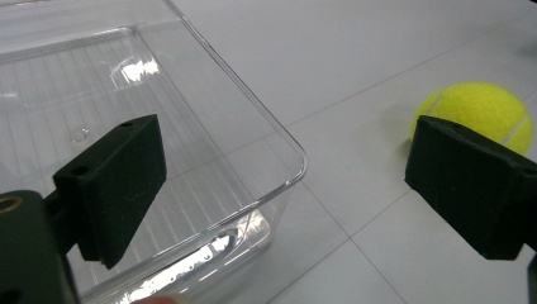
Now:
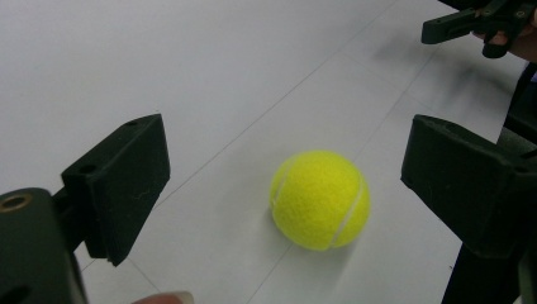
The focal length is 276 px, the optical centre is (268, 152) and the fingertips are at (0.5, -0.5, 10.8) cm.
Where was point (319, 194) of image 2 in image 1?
[484, 105]
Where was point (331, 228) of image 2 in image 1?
[495, 139]
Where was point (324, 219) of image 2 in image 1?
[488, 129]
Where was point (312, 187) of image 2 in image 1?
[476, 99]
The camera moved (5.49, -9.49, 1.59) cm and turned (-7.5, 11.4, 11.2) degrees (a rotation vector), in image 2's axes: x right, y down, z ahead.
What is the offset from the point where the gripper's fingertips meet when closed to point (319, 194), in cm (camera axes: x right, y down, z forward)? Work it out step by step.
Same point in image 1: (484, 105)
Lens distortion: small
With the camera's turn undone = (484, 105) rotated by (7.5, -11.4, -11.2) degrees = (398, 42)
Disparity in y = 42 - 194 = -152 px
Pixels from centre = 42 - 152 = -110 px
Depth = (focal length · move down - pixels from centre · move ahead) / disparity = (276 · (-9.49) - (-110) · 1.59) / (-152) = (-2619.24 - (-174.9)) / (-152) = -2444.34 / (-152) = 16.1 cm
Right of the camera = (x - centre x) · depth / focal length = (319 - 268) · 16.1 / 276 = 3.0 cm
Down from the camera = (y - centre y) · depth / focal length = (194 - 152) · 16.1 / 276 = 2.5 cm
Offset = (right, down, depth) - fingertips = (3.0, 2.5, 16.1) - (0.5, -0.5, 10.8) = (2.5, 3.0, 5.3) cm
Between the fingers? no
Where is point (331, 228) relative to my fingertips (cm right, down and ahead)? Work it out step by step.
Same point in image 1: (495, 139)
Lens distortion: small
With the camera's turn undone = (495, 139) rotated by (7.5, -11.4, -11.2) degrees = (410, 72)
Disparity in y = 72 - 228 = -156 px
Pixels from centre = 72 - 152 = -80 px
Depth = (focal length · move down - pixels from centre · move ahead) / disparity = (276 · (-9.49) - (-80) · 1.59) / (-156) = (-2619.24 - (-127.2)) / (-156) = -2492.04 / (-156) = 16.0 cm
Right of the camera = (x - centre x) · depth / focal length = (331 - 268) · 16.0 / 276 = 3.7 cm
Down from the camera = (y - centre y) · depth / focal length = (228 - 152) · 16.0 / 276 = 4.4 cm
Offset = (right, down, depth) - fingertips = (3.7, 4.4, 16.0) - (0.5, -0.5, 10.8) = (3.2, 4.9, 5.2) cm
Between the fingers? no
